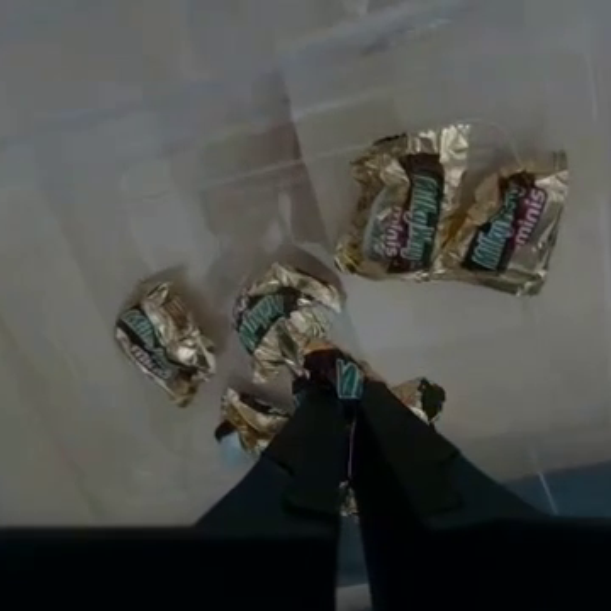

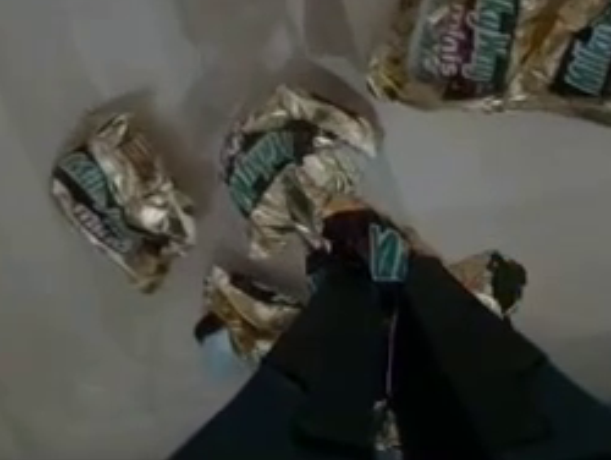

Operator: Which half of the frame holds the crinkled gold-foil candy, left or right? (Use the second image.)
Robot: Left.
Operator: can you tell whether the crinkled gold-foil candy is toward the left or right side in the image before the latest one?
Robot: Left.
